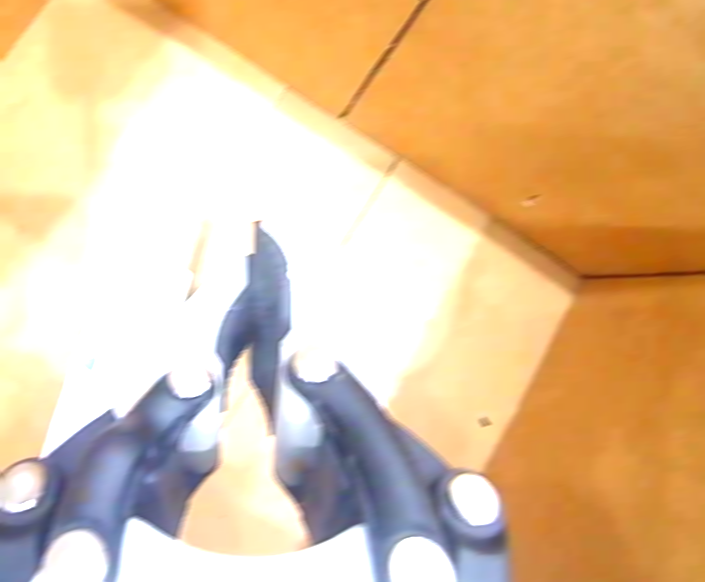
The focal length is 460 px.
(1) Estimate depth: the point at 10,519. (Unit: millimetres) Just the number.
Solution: 59
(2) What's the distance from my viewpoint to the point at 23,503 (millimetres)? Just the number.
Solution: 60
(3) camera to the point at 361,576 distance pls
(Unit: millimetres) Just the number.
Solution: 66
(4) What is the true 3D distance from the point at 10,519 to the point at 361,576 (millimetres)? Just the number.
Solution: 50
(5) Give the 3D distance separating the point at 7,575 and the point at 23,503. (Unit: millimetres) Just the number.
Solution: 9
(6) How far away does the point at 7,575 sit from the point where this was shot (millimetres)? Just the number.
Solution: 57
